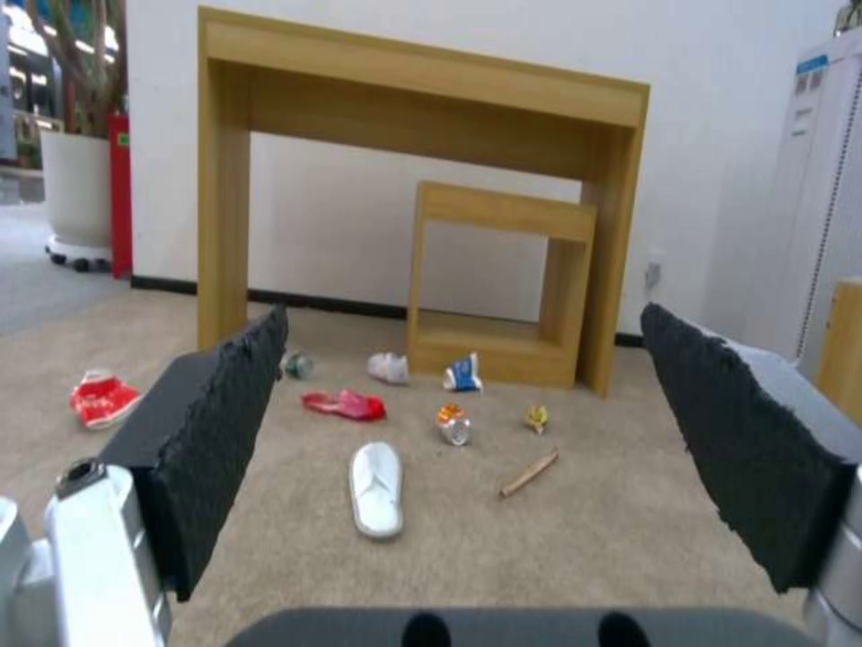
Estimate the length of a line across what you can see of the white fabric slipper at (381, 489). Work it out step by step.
Actual span ≈ 9.5 cm
Edges: (350, 490), (400, 489)
Apparent span = √((400 - 350)² + (490 - 489)²) = 50 px
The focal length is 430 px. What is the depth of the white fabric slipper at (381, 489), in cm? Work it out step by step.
Depth = focal length · actual span / apparent span = 430 · 9.5 / 50 = 81.7 cm
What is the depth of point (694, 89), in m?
1.98
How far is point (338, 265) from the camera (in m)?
1.97
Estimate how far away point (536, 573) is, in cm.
71.6
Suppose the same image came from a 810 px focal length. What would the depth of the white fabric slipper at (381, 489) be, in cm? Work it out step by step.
Depth = focal length · actual span / apparent span = 810 · 9.5 / 50 = 153.9 cm
